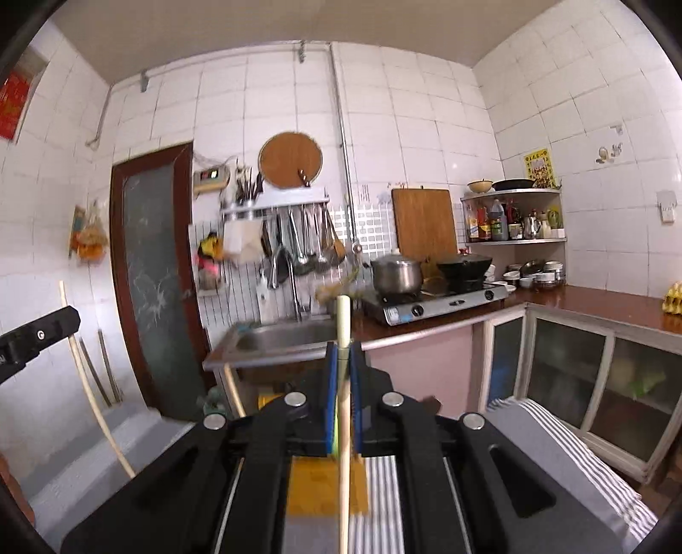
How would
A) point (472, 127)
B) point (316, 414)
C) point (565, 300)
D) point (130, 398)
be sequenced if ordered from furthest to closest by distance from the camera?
point (472, 127), point (130, 398), point (565, 300), point (316, 414)

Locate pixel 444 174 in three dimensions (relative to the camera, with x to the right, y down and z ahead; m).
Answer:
(0.711, -0.729, 1.622)

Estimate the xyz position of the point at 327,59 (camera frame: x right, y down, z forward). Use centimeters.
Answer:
(-10.5, -158.7, 139.2)

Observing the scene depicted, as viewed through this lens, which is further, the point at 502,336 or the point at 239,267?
the point at 239,267

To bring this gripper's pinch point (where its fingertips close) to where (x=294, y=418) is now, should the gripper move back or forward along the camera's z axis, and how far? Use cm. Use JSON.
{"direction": "back", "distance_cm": 6.0}

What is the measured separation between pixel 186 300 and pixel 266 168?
896 mm

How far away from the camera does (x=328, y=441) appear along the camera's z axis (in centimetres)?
6.1

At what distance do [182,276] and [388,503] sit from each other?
1506mm

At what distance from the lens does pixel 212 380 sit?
1.419m

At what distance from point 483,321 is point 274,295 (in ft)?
3.506

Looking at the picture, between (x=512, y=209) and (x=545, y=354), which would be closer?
(x=545, y=354)

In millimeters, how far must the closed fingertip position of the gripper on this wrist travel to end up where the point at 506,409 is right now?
481

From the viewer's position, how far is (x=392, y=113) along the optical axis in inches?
59.79

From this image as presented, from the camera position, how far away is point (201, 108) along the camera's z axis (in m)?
1.251

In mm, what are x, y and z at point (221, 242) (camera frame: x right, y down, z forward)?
(-616, -192, 1229)

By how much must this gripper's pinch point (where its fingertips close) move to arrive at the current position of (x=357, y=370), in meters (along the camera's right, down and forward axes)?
(0.005, -0.003, -0.035)

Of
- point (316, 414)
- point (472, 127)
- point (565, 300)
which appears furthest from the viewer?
point (472, 127)

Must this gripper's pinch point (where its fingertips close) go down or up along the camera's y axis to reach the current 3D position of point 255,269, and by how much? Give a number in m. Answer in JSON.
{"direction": "up", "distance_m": 0.098}

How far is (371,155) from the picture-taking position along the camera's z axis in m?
1.503

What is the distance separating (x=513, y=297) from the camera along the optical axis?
1.268m

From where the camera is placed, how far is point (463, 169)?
1655 millimetres

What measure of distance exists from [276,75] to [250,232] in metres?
1.138

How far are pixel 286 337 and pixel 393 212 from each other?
97.2cm

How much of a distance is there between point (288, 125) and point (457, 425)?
1.687 meters

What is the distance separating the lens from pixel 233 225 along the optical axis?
1.221 meters

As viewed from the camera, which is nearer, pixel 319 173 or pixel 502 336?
pixel 502 336

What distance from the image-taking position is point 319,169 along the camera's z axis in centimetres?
142.5
